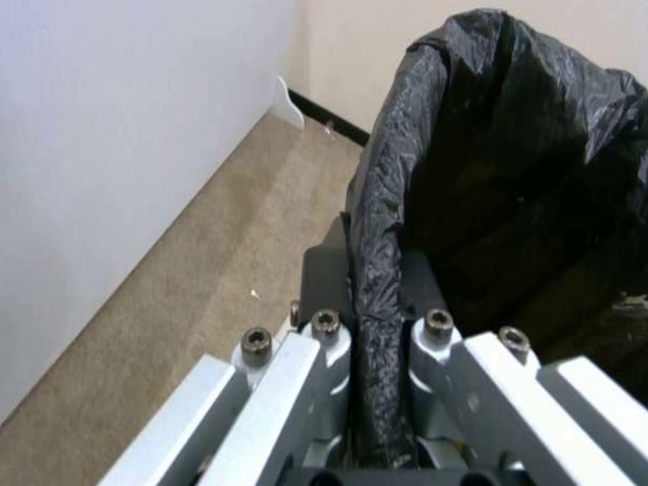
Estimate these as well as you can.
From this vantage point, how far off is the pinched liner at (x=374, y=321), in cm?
approximately 9.2 centimetres
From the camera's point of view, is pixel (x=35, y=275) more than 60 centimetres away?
no
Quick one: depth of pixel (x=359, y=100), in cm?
approximately 130.3 centimetres
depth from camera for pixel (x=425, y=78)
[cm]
approximately 11.4 centimetres
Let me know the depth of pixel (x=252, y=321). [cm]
approximately 66.1 centimetres
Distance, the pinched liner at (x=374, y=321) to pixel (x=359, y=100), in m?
approximately 1.287 metres
